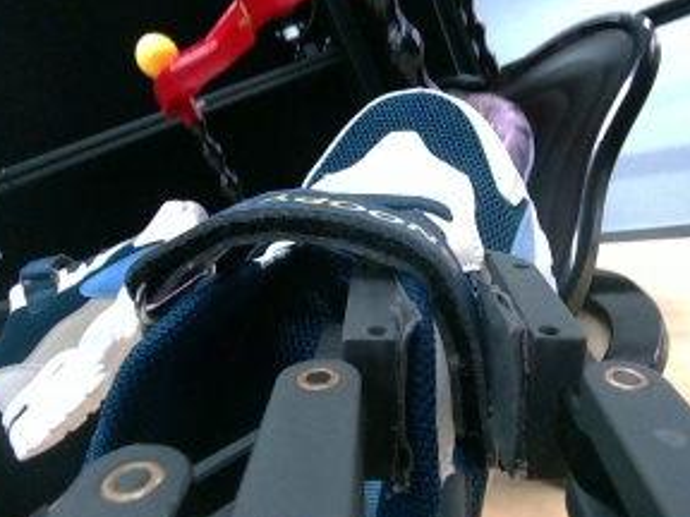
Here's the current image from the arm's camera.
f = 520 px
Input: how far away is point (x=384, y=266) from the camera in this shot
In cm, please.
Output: Maybe 9.8 cm.
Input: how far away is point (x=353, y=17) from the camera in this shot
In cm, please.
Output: Maybe 151.4 cm.
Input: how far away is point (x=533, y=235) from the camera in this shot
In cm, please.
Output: Maybe 16.3 cm.
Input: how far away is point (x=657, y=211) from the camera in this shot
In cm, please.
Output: Maybe 163.9 cm.
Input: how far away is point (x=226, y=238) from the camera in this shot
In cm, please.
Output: Maybe 10.1 cm.
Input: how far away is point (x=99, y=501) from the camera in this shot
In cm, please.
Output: Maybe 5.5 cm.
